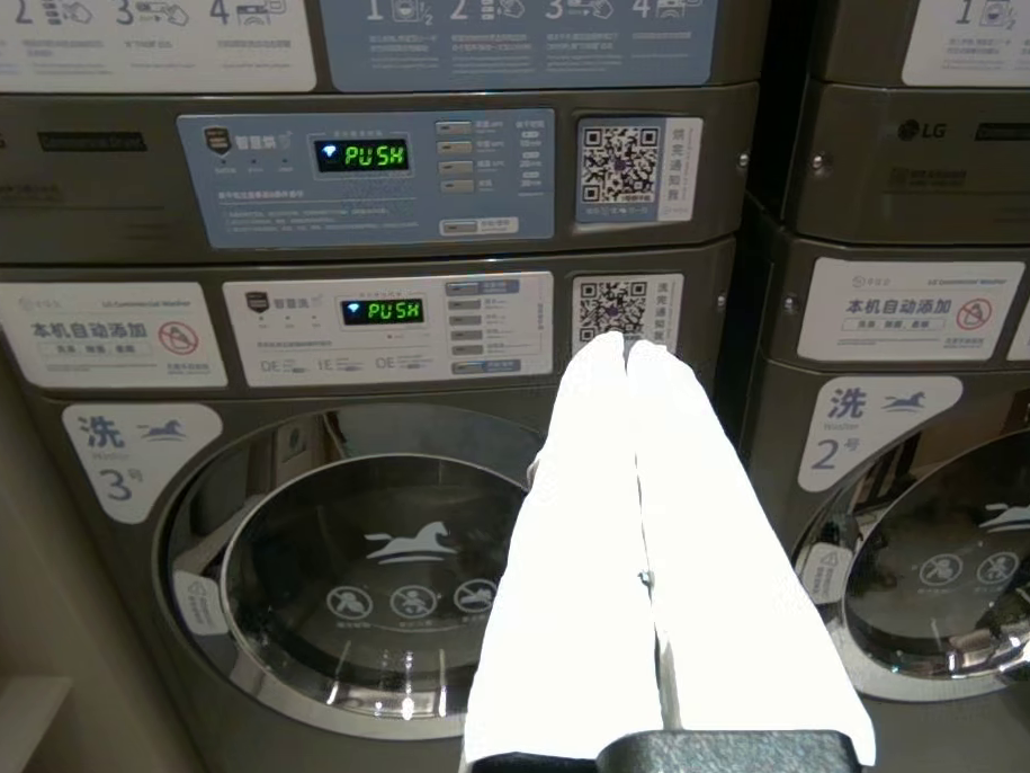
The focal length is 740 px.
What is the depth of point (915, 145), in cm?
60.5
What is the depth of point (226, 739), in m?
1.021
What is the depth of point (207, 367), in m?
0.669
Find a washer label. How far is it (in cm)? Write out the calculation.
Position in the image: (99, 336)
Edges: (5, 333), (214, 337)
Size in the image = √((214 − 5)² + (337 − 333)²) = 209 px
Real size ≈ 19.0 cm
Distance from the camera = focal length × real size ÷ size in the image = 740 × 19.0 ÷ 209 = 67.3 cm
